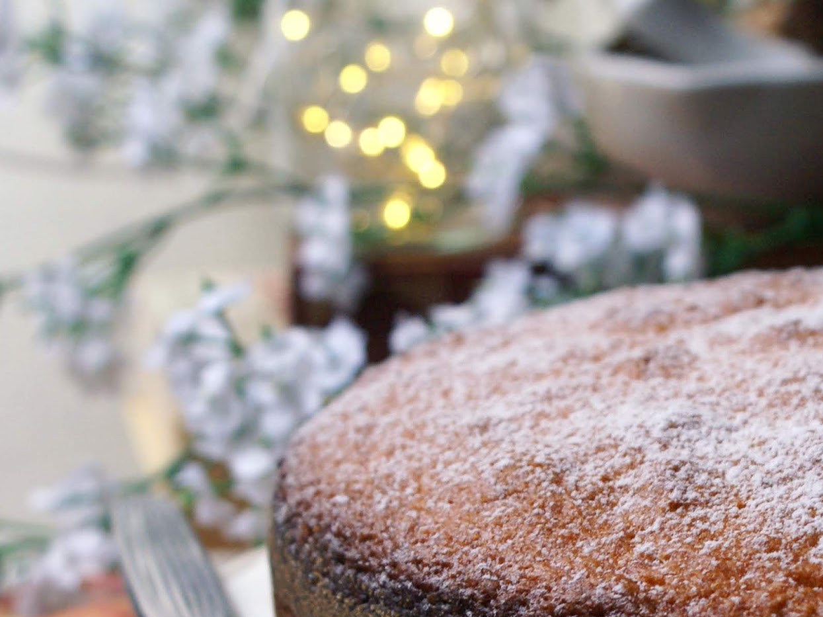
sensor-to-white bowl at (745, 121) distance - 0.916 meters
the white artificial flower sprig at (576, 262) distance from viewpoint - 0.849 meters
